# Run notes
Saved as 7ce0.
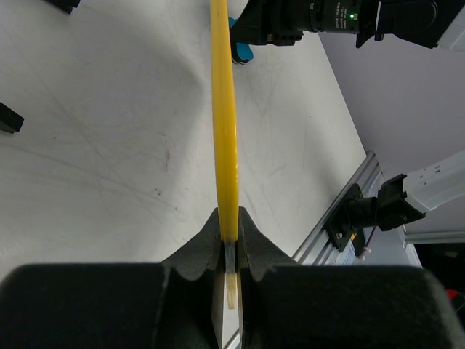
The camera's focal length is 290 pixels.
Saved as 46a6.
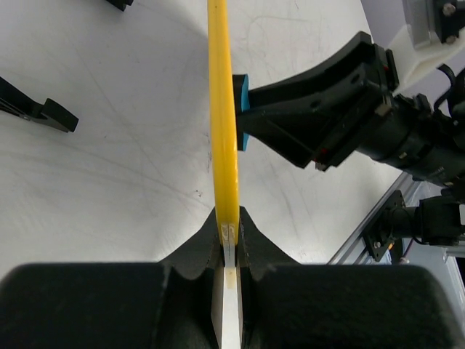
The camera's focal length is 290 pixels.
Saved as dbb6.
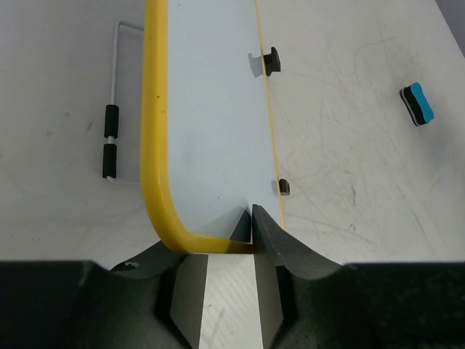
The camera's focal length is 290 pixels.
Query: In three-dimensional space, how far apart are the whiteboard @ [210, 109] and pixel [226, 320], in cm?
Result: 21
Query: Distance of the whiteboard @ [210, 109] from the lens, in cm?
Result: 12
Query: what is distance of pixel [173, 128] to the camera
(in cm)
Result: 9
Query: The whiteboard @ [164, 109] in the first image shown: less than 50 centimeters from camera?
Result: Yes.
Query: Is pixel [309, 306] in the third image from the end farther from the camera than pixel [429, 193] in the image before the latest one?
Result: No.
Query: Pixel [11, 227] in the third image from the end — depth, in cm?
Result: 23
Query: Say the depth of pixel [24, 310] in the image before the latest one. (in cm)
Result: 3
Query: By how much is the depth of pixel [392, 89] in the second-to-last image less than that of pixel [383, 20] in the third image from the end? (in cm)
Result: 12
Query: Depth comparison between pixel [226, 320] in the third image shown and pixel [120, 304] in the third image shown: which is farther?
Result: pixel [226, 320] in the third image shown
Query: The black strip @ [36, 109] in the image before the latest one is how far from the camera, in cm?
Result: 22
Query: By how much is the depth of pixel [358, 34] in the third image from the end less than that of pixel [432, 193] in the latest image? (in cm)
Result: 13
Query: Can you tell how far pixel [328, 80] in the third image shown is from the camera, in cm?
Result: 40
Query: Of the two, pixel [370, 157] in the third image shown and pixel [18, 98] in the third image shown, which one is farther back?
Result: pixel [370, 157] in the third image shown
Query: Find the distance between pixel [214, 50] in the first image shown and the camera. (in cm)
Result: 9
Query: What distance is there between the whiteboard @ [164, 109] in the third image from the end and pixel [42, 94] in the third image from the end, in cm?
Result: 13
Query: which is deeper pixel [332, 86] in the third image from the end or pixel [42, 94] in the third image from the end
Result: pixel [332, 86] in the third image from the end
